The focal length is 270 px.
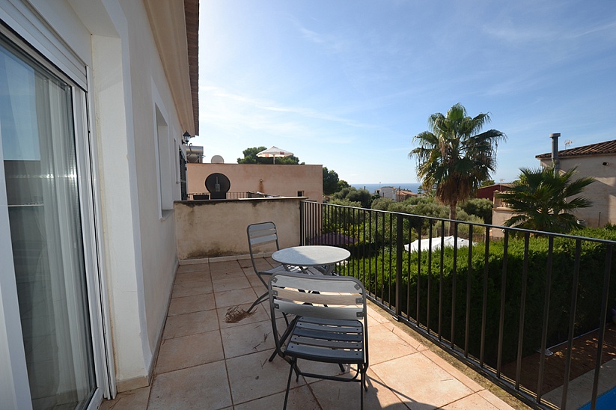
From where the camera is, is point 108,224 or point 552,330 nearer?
point 108,224

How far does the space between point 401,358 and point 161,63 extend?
4042 millimetres

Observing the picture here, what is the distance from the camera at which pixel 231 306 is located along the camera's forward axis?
282 cm

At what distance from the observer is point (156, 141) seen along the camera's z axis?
265 centimetres

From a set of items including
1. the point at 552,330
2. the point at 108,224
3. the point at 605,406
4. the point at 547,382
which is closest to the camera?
the point at 108,224

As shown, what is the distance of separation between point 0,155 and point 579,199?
9.52 metres

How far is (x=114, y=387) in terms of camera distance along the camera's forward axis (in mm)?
1567

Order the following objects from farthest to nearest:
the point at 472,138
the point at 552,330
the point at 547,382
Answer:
the point at 472,138, the point at 552,330, the point at 547,382

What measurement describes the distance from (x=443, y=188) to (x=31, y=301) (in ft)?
40.7

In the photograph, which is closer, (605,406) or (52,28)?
(52,28)

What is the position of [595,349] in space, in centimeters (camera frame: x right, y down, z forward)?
(557, 281, 518)

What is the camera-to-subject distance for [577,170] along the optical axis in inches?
465

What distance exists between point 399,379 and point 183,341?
166 cm

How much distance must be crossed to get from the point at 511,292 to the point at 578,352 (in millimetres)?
2156

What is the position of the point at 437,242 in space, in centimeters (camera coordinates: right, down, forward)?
(329, 96, 679)

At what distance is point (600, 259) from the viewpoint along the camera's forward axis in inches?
219

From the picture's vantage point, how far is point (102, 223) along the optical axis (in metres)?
1.50

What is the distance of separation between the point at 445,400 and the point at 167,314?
2.45 m

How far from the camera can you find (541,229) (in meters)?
6.53

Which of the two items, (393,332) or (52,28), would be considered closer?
(52,28)

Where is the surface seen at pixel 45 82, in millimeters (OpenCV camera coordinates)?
(-1038, -484, 1056)

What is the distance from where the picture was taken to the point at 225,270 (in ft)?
13.4

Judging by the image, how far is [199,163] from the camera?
15.6 metres
